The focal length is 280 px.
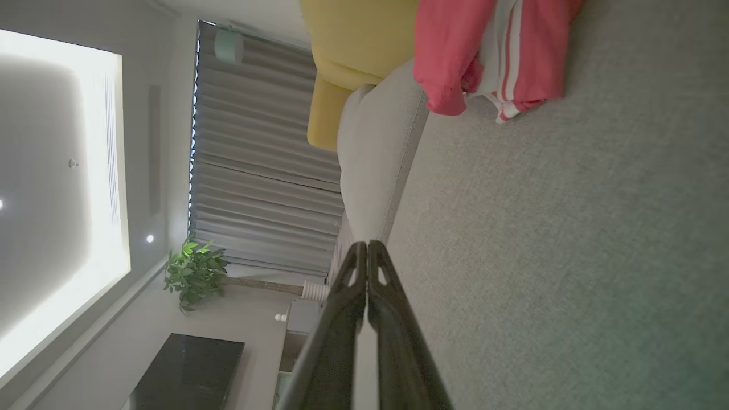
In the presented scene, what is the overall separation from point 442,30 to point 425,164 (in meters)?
0.142

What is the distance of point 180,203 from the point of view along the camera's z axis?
3572 millimetres

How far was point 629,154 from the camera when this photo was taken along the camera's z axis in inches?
4.48

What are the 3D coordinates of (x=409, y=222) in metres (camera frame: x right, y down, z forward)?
(0.053, -0.005, 0.331)

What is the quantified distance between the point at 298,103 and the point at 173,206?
2.076m

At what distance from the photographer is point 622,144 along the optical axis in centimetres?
11.7

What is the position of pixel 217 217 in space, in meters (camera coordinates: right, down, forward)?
(-1.983, -0.135, 3.742)

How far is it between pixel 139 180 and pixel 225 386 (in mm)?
2317

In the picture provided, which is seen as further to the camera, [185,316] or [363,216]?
[185,316]

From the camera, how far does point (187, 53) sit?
295.8 cm

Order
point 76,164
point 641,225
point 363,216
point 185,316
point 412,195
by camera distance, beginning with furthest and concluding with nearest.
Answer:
point 185,316 > point 76,164 > point 363,216 > point 412,195 > point 641,225

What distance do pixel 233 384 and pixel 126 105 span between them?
2.733 meters

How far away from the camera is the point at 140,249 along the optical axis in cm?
323.9

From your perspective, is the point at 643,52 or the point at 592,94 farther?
the point at 592,94

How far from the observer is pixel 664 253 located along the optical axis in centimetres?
9.7

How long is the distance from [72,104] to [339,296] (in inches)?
123.29

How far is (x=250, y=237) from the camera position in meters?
3.914

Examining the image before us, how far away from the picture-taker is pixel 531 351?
0.141 metres

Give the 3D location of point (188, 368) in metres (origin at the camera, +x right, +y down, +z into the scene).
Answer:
(-1.515, 1.213, 2.353)

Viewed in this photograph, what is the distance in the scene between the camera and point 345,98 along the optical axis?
8.366 feet

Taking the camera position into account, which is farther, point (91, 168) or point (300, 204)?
point (300, 204)

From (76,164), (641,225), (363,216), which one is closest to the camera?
(641,225)

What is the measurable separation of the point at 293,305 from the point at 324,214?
1345 mm
